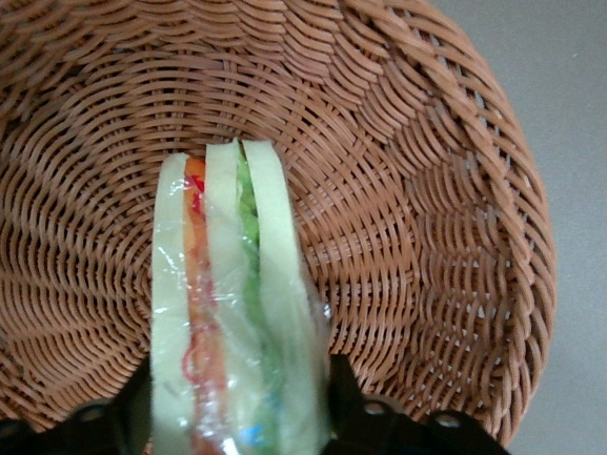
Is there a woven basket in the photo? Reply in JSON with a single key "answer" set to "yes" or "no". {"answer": "yes"}
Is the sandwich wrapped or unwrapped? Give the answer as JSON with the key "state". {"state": "wrapped"}
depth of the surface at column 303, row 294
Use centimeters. It's roughly 13.2 cm from the lens.
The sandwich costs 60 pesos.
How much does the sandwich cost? The sandwich costs 60 pesos.
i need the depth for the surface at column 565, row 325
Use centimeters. That's 21.2 cm.
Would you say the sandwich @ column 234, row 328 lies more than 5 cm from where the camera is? yes
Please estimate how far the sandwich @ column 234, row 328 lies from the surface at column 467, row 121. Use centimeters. I get 10.0 cm.
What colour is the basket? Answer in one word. Brown
